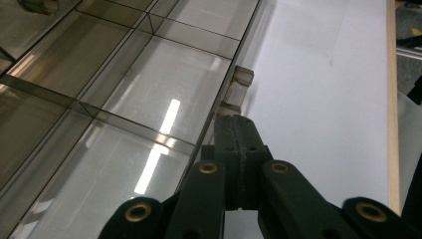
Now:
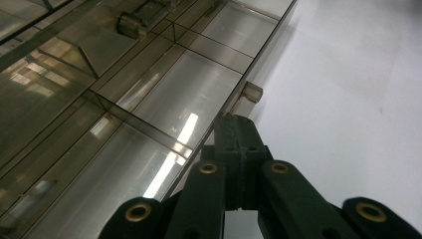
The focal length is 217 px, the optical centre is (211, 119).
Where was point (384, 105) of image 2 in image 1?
[335, 56]
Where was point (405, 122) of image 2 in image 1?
[356, 71]
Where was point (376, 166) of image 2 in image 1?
[328, 116]
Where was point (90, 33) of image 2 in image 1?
out of view
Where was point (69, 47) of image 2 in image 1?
out of view
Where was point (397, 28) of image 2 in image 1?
out of view
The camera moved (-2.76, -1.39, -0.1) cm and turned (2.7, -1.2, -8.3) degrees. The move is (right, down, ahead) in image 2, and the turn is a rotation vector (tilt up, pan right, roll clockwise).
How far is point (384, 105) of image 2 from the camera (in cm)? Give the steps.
Match in image 1: (335, 56)
Lens distortion: small
With the camera's turn undone = (335, 56) rotated by (-2.7, 1.2, 8.3) degrees = (347, 85)
Shift in x = 347 - 384 = -37 px
Pixels from centre = 347 - 211 = 136 px
Depth = (focal length · move right - pixels from centre · move ahead) / shift = (217 · (-2.76) - 136 · (-0.1)) / (-37) = (-598.92 - (-13.6)) / (-37) = -585.32 / (-37) = 15.8 cm
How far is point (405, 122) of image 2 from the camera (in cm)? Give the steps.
Match in image 1: (356, 71)
Lens distortion: small
With the camera's turn undone = (356, 71) rotated by (-2.7, 1.2, 8.3) degrees = (366, 103)
Shift in x = 366 - 405 = -39 px
Pixels from centre = 366 - 211 = 155 px
Depth = (focal length · move right - pixels from centre · move ahead) / shift = (217 · (-2.76) - 155 · (-0.1)) / (-39) = (-598.92 - (-15.5)) / (-39) = -583.42 / (-39) = 15.0 cm
